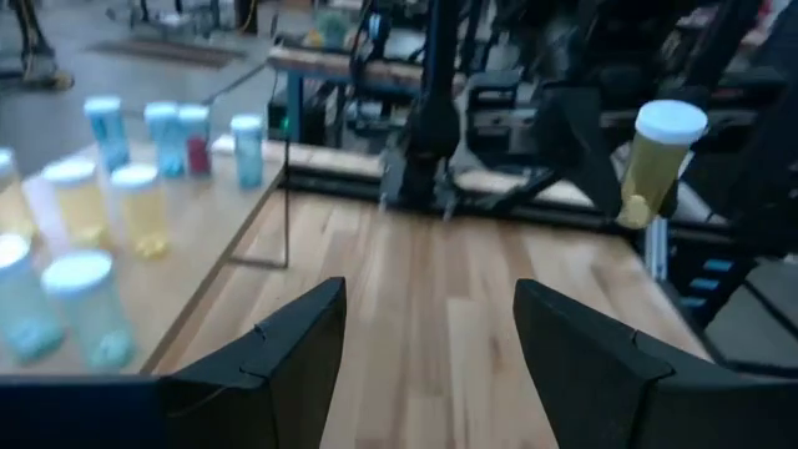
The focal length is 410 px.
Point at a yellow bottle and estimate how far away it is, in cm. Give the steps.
Position in the image: (70, 175)
Edges: (66, 160), (86, 245)
Apparent size = √((86 − 66)² + (245 − 160)²) = 87 px
Real size ≈ 5.8 cm
Depth = focal length × real size ÷ apparent size = 410 × 5.8 ÷ 87 = 27.3 cm
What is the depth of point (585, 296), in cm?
53.8
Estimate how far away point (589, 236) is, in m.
0.673
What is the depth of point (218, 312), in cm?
43.5
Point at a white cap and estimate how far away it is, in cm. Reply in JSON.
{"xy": [671, 122], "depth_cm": 18.6}
